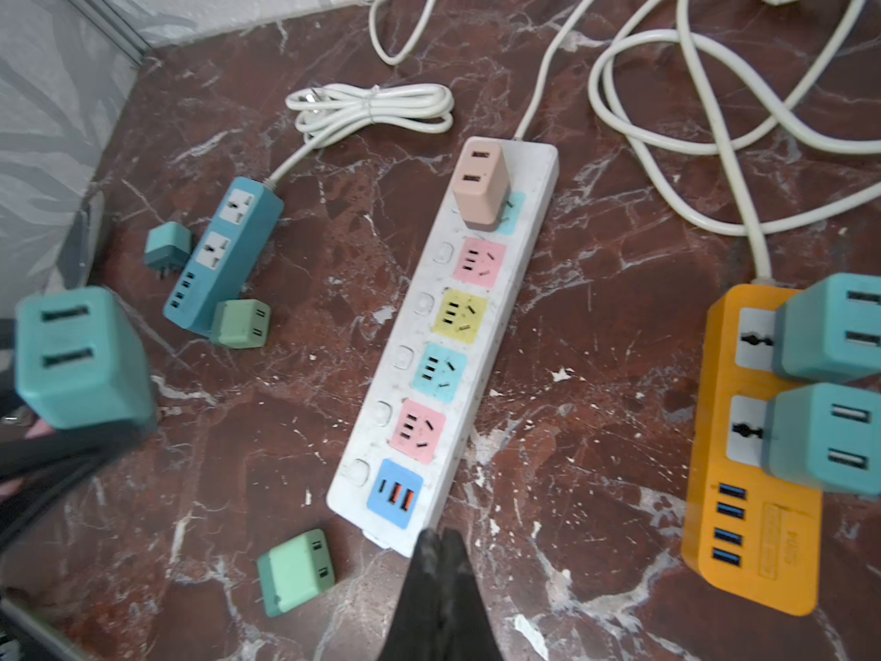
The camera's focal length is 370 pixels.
**Question:** which way does the white power strip at pixel column 413, row 425 need to move to get to the teal plug at pixel column 828, row 421? left or right?
**Answer:** Right

**Question:** Tell me whether the teal plug at pixel column 828, row 421 has to head closer to the camera or farther from the camera to reach the white power strip at pixel column 413, row 425.
**Answer:** Farther

